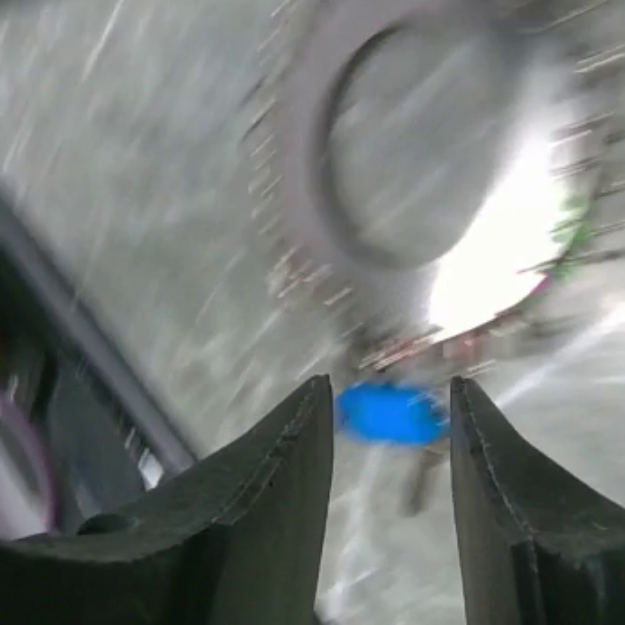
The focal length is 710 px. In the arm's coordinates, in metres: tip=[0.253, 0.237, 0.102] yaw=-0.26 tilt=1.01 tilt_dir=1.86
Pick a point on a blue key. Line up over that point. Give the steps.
Blue key: at (391, 413)
Where the gripper would land: (588, 348)
Offset right in the image ≈ -0.074 m
Offset up in the image ≈ -0.029 m
Image right, in the arm's axes = (cos(yaw), sin(yaw)) = (cos(-0.26), sin(-0.26)) = (0.966, -0.257)
Image up, in the arm's axes = (-sin(yaw), cos(yaw)) = (0.257, 0.966)
Move = offset right · image right + offset up · image up = -0.074 · (0.966, -0.257) + (-0.029) · (0.257, 0.966) = (-0.079, -0.009) m
Goal = tip + move = (0.253, 0.237) + (-0.079, -0.009) = (0.174, 0.228) m
Distance to move = √((-0.079)² + (-0.009)²) = 0.080 m
Lined up already (within 0.02 m)? 0.080 ≥ 0.02, so no
